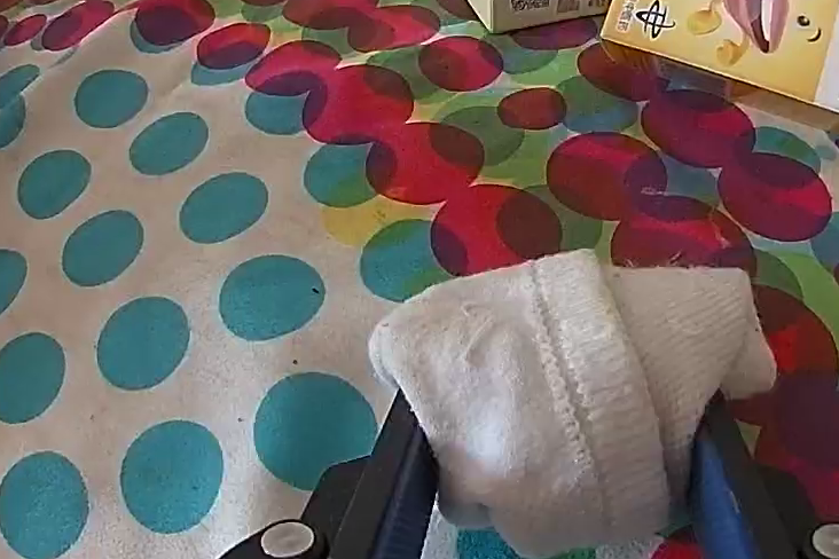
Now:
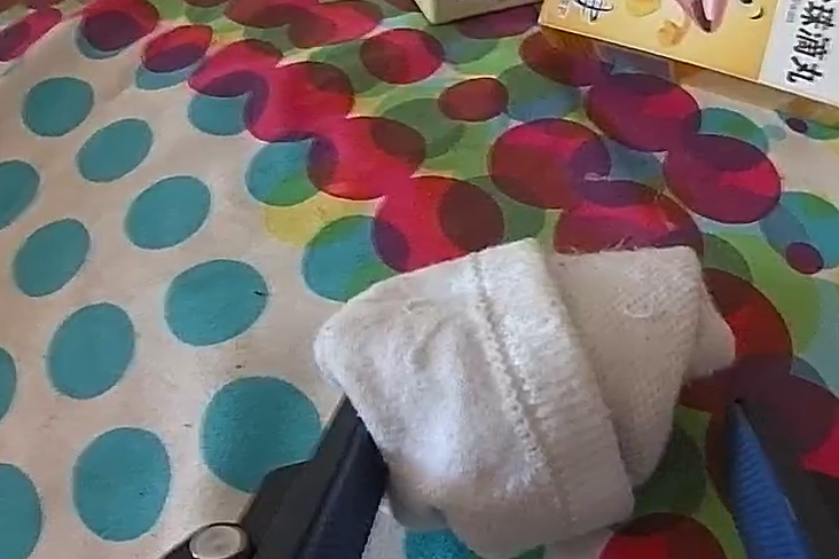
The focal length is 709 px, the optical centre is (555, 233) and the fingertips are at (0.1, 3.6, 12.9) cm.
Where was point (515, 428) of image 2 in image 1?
[565, 430]
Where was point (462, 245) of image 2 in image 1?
[520, 252]
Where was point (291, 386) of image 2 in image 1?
[347, 384]
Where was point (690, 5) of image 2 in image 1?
[749, 25]
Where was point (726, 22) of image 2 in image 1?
[783, 43]
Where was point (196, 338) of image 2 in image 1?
[251, 333]
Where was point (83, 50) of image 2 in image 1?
[136, 44]
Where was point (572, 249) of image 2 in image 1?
[627, 261]
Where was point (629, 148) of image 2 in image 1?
[685, 163]
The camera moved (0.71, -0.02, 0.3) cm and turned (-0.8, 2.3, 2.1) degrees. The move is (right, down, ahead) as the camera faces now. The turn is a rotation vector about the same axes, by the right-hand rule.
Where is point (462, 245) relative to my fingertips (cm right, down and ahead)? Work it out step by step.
In image 1: (520, 252)
Lens distortion: small
With the camera's turn undone = (520, 252) rotated by (0.8, -2.3, -2.1) degrees = (492, 244)
Shift in x = 492 - 462 = 30 px
Pixels from centre = 492 - 555 = -63 px
Depth = (focal length · move right - pixels from centre · move ahead) / shift = (709 · 0.71 - (-63) · 0.3) / 30 = (503.39 - (-18.9)) / 30 = 522.29 / 30 = 17.4 cm
Right of the camera = (x - centre x) · depth / focal length = (462 - 555) · 17.4 / 709 = -2.3 cm
Down from the camera = (y - centre y) · depth / focal length = (245 - 233) · 17.4 / 709 = 0.3 cm
Offset = (right, down, depth) - fingertips = (-2.3, 0.3, 17.4) - (0.1, 3.6, 12.9) = (-2.4, -3.3, 4.5) cm
Would closing now pinch that exact spot? no
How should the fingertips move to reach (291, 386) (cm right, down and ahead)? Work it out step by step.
In image 1: (347, 384)
Lens distortion: too large to triangulate
Depth ≈ 13.8 cm
Right of the camera ≈ -5.5 cm
Down from the camera ≈ 3.2 cm
Offset = (right, down, depth) - fingertips = (-5.5, 3.2, 13.8) - (0.1, 3.6, 12.9) = (-5.6, -0.4, 0.9) cm
Would closing now pinch that exact spot? no
